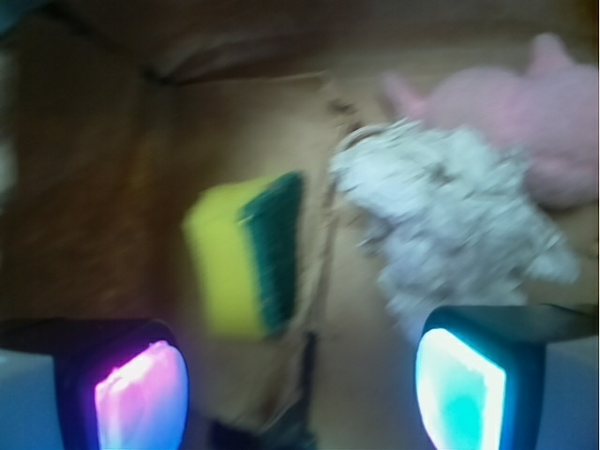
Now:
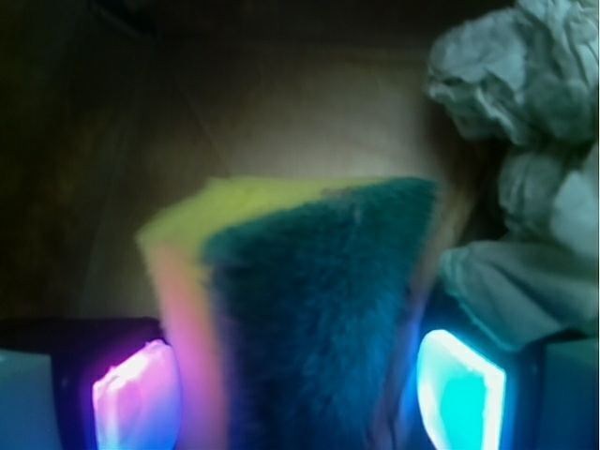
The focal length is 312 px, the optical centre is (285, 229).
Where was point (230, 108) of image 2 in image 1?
[220, 120]
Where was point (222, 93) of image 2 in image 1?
[215, 113]
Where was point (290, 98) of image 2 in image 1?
[249, 109]
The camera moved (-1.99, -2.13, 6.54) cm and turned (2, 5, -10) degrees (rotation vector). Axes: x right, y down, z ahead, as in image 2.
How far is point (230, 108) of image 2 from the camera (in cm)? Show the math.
Same point in image 1: (220, 120)
Lens distortion: small
Corrected for the turn = (220, 120) rotated by (-2, -5, 10) degrees = (211, 118)
Disparity in x = 211 − 230 = -19 px
Pixels from centre = 211 − 285 = -74 px
Depth = (focal length × move right − pixels from centre × move ahead) ÷ disparity = (312 × (-1.99) − (-74) × 6.54) ÷ (-19) = (-620.88 − (-483.96)) ÷ (-19) = -136.92 ÷ (-19) = 7.2 cm
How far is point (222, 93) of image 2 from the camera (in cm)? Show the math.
Same point in image 1: (215, 113)
Lens distortion: small
Corrected for the turn = (215, 113) rotated by (-2, -5, 10) degrees = (208, 110)
Disparity in y = 110 − 93 = 17 px
Pixels from centre = 110 − 229 = -119 px
Depth = (focal length × move down − pixels from centre × move ahead) ÷ disparity = (312 × (-2.13) − (-119) × 6.54) ÷ 17 = (-664.56 − (-778.26)) ÷ 17 = 113.7 ÷ 17 = 6.7 cm
